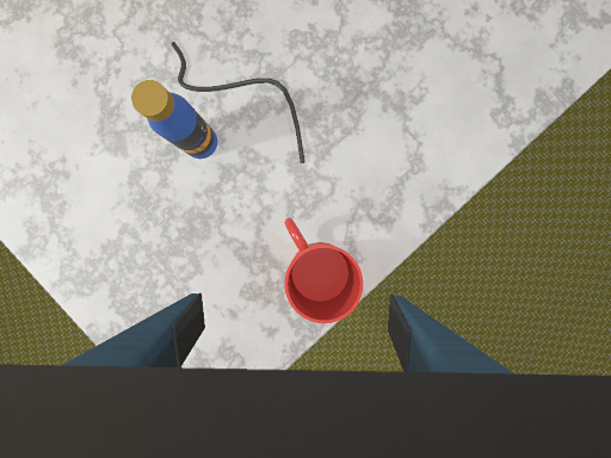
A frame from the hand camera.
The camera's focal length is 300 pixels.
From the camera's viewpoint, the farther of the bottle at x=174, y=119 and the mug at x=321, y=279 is the mug.
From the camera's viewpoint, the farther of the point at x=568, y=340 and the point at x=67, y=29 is the point at x=568, y=340.
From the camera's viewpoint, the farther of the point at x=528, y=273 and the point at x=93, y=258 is the point at x=528, y=273.
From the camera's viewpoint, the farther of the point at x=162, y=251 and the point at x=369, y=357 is the point at x=369, y=357.
